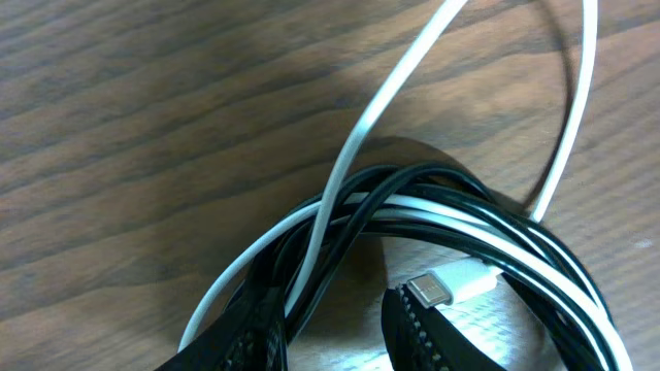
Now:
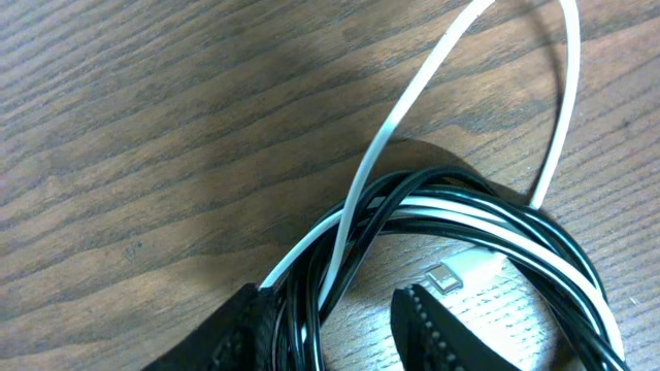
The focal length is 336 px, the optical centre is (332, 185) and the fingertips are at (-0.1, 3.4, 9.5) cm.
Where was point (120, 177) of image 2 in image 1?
[5, 191]
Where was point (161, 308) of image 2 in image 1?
[59, 352]
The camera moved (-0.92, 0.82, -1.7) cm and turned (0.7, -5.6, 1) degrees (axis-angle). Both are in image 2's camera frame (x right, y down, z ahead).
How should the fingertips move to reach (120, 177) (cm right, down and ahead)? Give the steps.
In image 1: (5, 191)
Lens distortion: small
Corrected for the turn = (5, 191) rotated by (-0.7, 5.6, -1) degrees = (64, 199)
Shift in x = 64 - 120 = -56 px
Pixels from centre = 64 - 332 = -268 px
Depth = (focal length · move right - pixels from centre · move ahead) / shift = (336 · (-0.92) - (-268) · (-1.7)) / (-56) = (-309.12 - 455.6) / (-56) = -764.72 / (-56) = 13.7 cm
Right of the camera ≈ -8.8 cm
Down from the camera ≈ -0.3 cm
Offset = (right, down, depth) - fingertips = (-8.8, -0.3, 13.7) - (-0.1, 3.4, 9.5) = (-8.7, -3.7, 4.2) cm
Between the fingers? no
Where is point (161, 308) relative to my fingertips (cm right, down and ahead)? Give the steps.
In image 1: (59, 352)
Lens distortion: small
Corrected for the turn = (59, 352) rotated by (-0.7, 5.6, -1) degrees = (111, 350)
Shift in x = 111 - 161 = -50 px
Pixels from centre = 111 - 332 = -221 px
Depth = (focal length · move right - pixels from centre · move ahead) / shift = (336 · (-0.92) - (-221) · (-1.7)) / (-50) = (-309.12 - 375.7) / (-50) = -684.82 / (-50) = 13.7 cm
Right of the camera ≈ -7.1 cm
Down from the camera ≈ 5.1 cm
Offset = (right, down, depth) - fingertips = (-7.1, 5.1, 13.7) - (-0.1, 3.4, 9.5) = (-7.0, 1.7, 4.2) cm
Between the fingers? no
